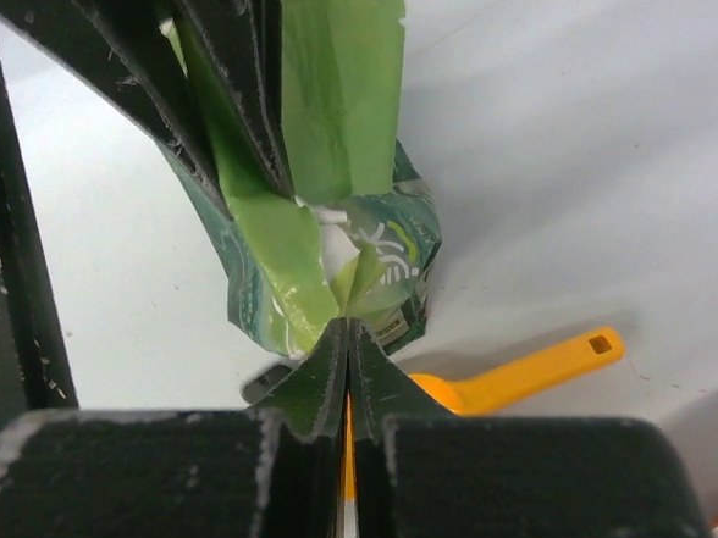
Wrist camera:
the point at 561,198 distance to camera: 349 millimetres
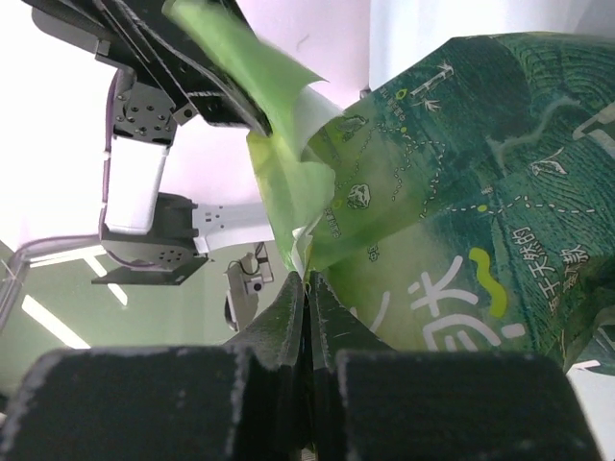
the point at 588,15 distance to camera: 216 millimetres
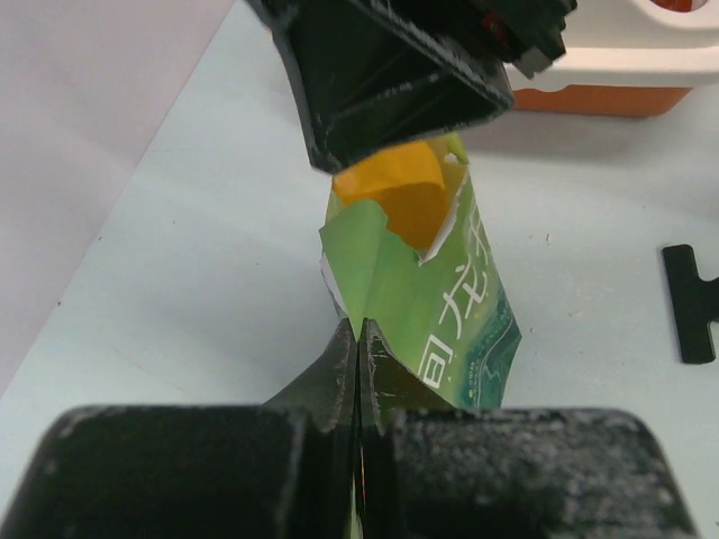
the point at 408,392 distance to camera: 86 millimetres
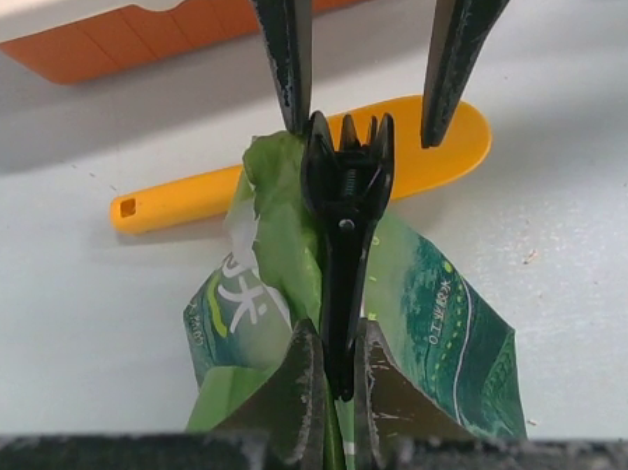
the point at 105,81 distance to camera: 406 millimetres
